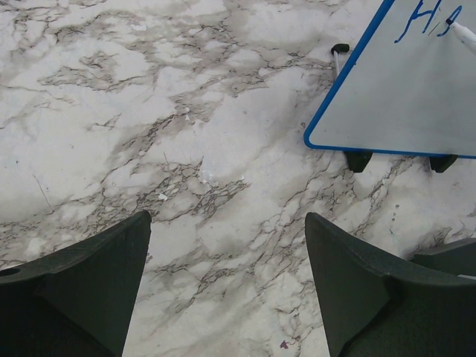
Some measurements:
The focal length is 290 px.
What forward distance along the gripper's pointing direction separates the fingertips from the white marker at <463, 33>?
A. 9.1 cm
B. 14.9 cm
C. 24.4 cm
B
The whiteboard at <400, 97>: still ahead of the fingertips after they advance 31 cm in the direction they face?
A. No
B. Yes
A
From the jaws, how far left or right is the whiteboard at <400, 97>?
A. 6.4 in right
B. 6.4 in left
A
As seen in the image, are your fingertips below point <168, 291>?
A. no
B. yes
A
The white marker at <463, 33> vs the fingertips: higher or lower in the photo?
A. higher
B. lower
A
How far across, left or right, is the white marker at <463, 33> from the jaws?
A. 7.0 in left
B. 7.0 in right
B
